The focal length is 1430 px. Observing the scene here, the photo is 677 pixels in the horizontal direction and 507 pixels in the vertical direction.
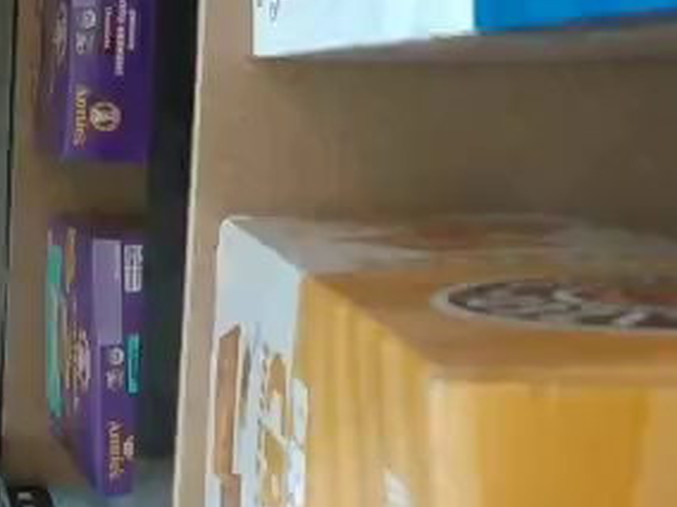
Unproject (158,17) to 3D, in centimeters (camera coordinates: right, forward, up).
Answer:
(-4.7, 37.2, 6.2)

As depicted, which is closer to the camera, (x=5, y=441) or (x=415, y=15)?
(x=415, y=15)

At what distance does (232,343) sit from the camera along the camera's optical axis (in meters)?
0.29

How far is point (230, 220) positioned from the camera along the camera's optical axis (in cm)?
30.5

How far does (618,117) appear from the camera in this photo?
34.2 cm

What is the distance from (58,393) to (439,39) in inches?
28.19

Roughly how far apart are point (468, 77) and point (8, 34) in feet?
2.41

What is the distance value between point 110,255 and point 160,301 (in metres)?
0.41

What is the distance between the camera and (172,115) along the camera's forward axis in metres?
0.35

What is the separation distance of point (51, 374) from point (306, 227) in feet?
2.16

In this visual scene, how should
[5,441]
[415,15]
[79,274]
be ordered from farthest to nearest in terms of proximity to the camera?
1. [5,441]
2. [79,274]
3. [415,15]

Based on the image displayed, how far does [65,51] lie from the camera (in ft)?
2.53

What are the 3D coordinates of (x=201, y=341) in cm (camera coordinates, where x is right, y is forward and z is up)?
(-3.0, 31.8, -1.9)

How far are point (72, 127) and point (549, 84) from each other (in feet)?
1.50

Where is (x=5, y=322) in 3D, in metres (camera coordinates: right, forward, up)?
(-0.223, 0.965, -0.046)

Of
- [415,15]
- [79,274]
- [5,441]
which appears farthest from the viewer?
[5,441]

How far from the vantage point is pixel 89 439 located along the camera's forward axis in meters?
0.80

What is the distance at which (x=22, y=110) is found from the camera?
37.65 inches

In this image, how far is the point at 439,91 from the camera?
0.33 meters

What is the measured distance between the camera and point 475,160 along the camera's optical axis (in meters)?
0.33

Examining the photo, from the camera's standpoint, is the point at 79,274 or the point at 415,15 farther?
the point at 79,274
